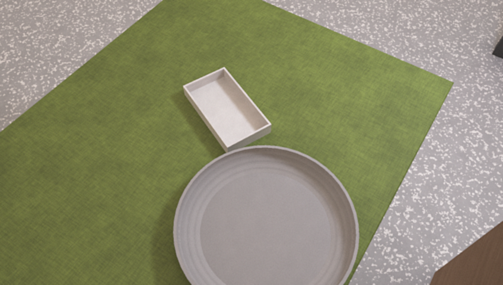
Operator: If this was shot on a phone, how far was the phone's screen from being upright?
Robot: 56 deg
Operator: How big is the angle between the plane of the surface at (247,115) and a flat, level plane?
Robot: 0 deg
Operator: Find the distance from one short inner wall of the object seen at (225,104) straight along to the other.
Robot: 0.13 m
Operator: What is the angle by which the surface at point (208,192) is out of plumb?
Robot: 66 deg
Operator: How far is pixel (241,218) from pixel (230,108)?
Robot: 0.19 m
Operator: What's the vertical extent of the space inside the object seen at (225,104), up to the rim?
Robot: 0.02 m
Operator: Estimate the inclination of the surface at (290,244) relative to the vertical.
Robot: 90 deg
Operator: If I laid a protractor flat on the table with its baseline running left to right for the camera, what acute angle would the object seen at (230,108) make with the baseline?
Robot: 57 deg
